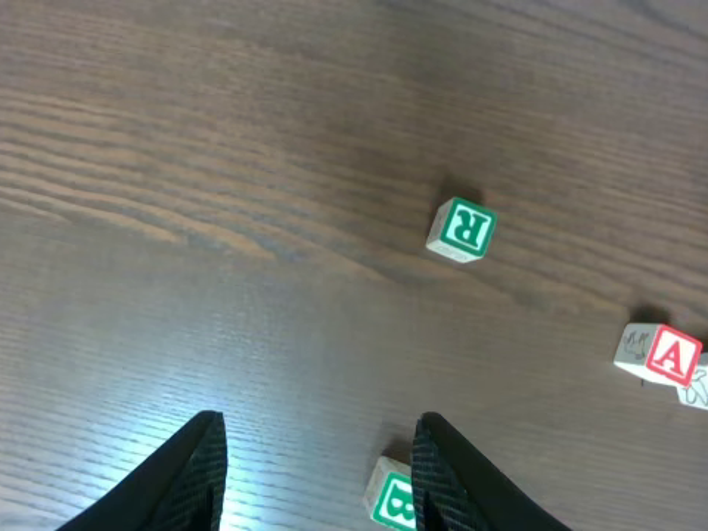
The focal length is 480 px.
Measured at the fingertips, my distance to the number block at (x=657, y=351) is 0.29m.
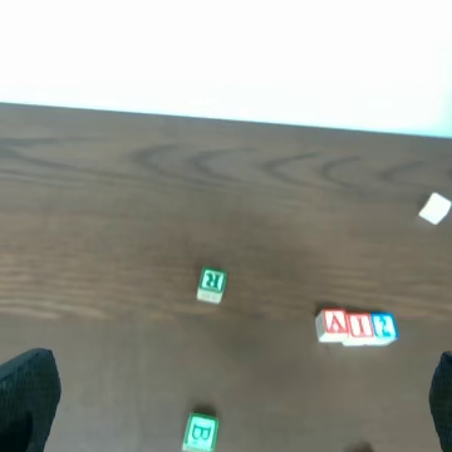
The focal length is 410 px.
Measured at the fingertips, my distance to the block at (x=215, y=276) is 0.40m.
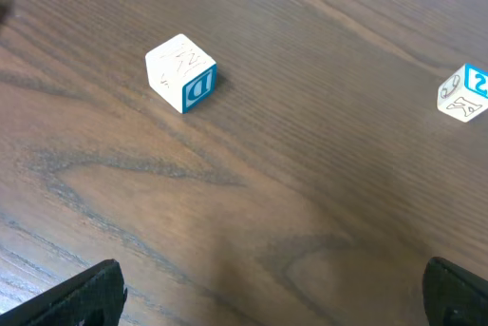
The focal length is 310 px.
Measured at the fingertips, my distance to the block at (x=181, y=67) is 0.13m.
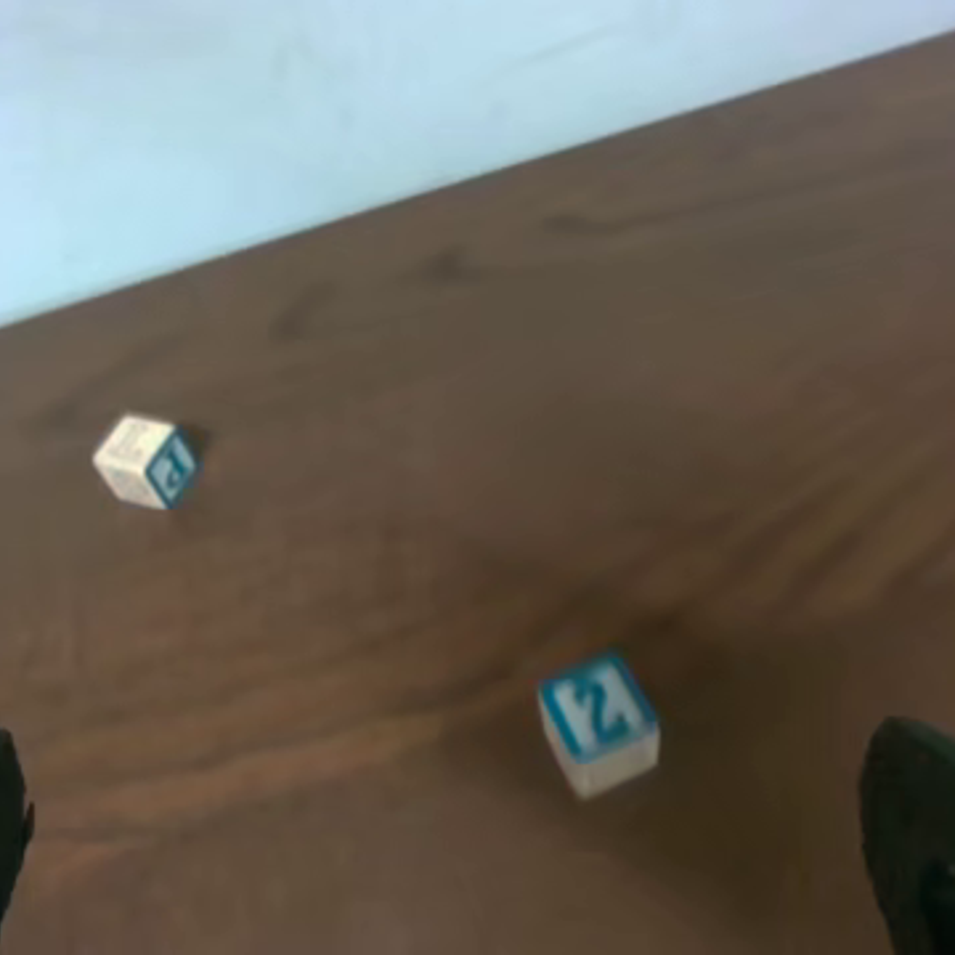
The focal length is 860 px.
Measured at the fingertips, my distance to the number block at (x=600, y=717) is 0.19m.
